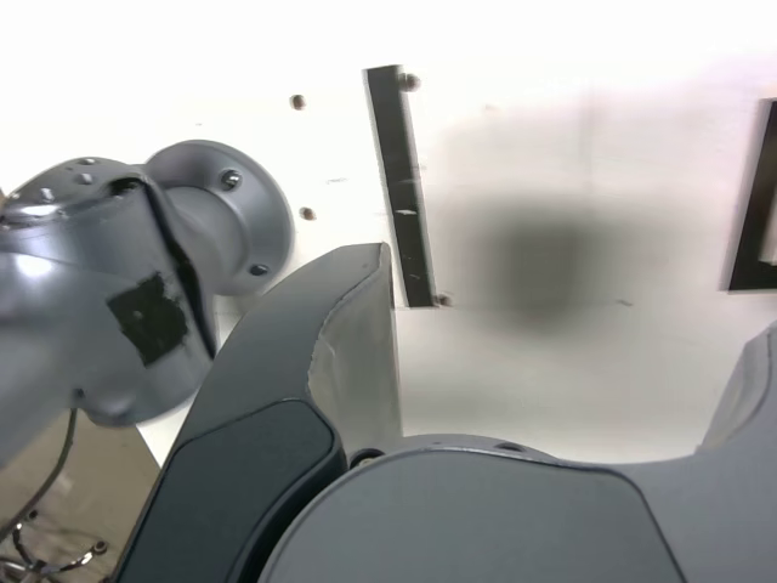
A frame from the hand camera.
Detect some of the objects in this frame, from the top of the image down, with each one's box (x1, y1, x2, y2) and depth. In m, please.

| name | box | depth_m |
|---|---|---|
| black strip | [367, 66, 436, 307] | 0.261 |
| black strip | [728, 101, 777, 290] | 0.266 |

